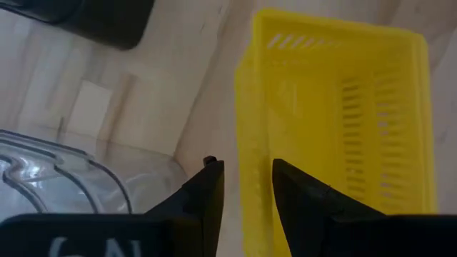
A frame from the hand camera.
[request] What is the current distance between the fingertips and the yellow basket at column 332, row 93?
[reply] 0.133 m
